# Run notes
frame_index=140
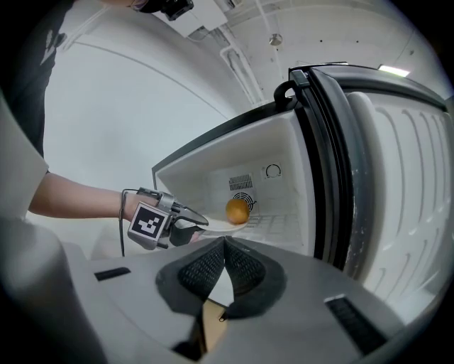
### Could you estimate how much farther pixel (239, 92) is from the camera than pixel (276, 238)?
186.6 centimetres.

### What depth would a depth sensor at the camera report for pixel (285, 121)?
11.4 centimetres.

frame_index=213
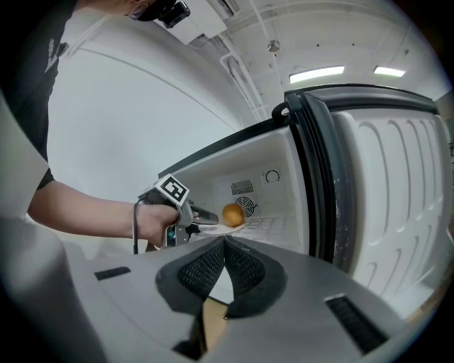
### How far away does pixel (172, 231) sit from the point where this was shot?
17.8 centimetres.

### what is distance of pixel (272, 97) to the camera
213.0 centimetres.

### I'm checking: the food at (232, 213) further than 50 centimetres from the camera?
No.

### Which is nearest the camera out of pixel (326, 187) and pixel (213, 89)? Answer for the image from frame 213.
Pixel (326, 187).

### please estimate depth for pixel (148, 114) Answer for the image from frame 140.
48.0 centimetres.

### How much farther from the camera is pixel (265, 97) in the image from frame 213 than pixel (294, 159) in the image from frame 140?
201.5 centimetres.

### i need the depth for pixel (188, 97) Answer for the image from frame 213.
82.2 centimetres.

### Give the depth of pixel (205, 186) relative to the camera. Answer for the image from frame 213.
47.5 centimetres.

